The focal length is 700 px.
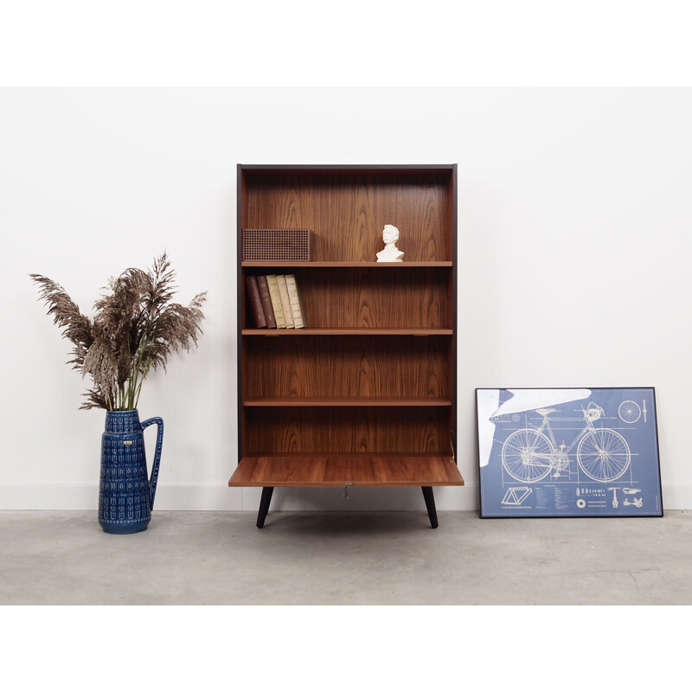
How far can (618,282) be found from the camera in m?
4.14

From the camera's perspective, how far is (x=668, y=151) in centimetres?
410

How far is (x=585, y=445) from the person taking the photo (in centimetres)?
410

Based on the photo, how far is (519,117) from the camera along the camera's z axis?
4.07 metres

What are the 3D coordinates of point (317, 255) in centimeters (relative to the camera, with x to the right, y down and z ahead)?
(-17, -52, 404)

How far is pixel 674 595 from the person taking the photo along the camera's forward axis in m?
2.89

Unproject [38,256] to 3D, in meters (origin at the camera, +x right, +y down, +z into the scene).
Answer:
(-1.81, -0.53, 4.14)

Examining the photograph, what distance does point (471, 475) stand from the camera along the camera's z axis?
4148 mm

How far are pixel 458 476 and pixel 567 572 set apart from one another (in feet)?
2.17

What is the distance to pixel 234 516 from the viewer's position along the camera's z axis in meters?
4.05

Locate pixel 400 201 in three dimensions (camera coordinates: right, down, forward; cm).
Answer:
(32, -83, 403)

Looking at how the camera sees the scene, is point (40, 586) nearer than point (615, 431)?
Yes

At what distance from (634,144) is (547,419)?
1684 mm

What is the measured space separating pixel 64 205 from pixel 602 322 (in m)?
3.24

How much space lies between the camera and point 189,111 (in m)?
4.08

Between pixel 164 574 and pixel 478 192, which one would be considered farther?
pixel 478 192

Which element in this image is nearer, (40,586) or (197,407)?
(40,586)

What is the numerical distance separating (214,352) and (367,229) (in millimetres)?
1150

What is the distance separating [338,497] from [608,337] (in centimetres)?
186

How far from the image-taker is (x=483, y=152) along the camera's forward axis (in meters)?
4.08

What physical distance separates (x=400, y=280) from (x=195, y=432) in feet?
4.93
